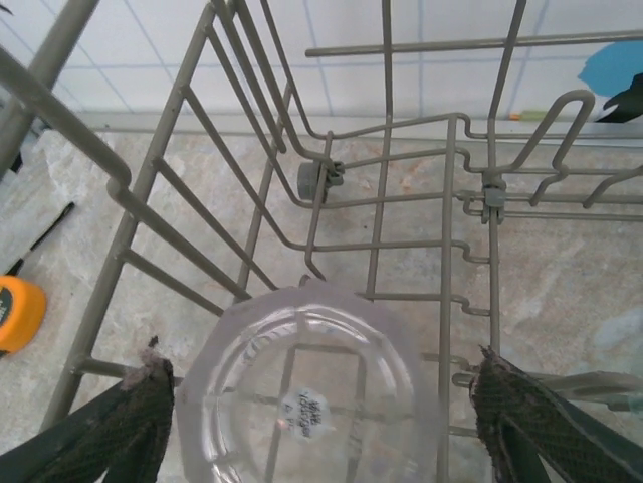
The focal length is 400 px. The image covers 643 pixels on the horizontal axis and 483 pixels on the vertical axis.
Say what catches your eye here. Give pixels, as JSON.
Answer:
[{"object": "clear colourless plastic tumbler", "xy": [301, 397]}]

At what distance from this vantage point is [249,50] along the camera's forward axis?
31.6cm

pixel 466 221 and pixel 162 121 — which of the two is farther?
pixel 466 221

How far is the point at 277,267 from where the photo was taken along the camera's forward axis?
279mm

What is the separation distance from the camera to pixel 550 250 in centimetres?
24.5

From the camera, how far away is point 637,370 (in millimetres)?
208

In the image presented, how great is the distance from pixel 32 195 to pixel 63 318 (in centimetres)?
14.2

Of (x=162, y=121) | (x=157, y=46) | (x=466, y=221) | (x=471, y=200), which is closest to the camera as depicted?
(x=162, y=121)

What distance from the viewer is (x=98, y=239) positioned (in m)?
0.32

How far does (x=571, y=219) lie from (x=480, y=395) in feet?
0.67

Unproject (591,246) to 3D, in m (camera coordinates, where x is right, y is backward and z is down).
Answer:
(0.168, -0.241, 0.002)

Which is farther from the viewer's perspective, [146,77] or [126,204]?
[146,77]

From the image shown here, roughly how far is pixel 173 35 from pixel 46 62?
0.28m

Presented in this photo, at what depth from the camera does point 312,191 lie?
26.1 cm

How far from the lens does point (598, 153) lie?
270 mm

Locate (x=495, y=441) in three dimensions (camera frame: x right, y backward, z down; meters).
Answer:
(0.038, -0.085, 0.043)

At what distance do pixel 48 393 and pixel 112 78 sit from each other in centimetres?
28.2

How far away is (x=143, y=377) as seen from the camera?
3.20 inches
